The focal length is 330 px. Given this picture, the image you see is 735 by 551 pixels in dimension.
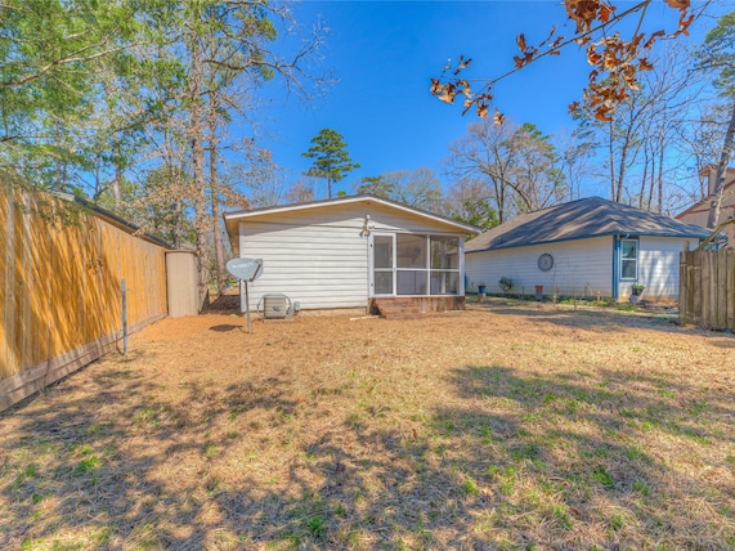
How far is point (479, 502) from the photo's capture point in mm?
1972

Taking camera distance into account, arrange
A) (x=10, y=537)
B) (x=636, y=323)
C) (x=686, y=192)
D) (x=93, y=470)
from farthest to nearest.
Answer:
1. (x=686, y=192)
2. (x=636, y=323)
3. (x=93, y=470)
4. (x=10, y=537)

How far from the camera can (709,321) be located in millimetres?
6979

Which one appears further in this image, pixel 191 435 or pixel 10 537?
pixel 191 435

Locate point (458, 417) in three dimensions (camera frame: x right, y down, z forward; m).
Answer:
(0.82, 1.29, 3.04)

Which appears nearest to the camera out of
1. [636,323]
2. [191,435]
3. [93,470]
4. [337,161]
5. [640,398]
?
[93,470]

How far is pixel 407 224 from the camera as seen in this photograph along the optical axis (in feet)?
32.9

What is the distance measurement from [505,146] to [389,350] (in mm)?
23012

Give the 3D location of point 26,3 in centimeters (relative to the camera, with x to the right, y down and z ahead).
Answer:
(-290, -231, 269)

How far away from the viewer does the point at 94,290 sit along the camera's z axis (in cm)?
459

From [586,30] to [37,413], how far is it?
5147 millimetres

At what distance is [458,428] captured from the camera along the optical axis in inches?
112

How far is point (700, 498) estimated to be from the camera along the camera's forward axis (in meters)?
2.02

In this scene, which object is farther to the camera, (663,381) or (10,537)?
(663,381)

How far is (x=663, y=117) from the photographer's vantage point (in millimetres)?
13792

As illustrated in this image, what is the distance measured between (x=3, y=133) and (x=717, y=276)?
11.1 meters

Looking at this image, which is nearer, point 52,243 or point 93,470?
point 93,470

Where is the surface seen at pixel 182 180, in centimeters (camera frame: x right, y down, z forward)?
(-603, -306, 1048)

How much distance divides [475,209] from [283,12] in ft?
70.0

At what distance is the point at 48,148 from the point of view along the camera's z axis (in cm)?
327

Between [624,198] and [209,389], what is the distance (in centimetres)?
3043

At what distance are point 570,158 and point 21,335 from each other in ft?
90.7

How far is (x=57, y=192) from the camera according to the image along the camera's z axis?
11.7ft
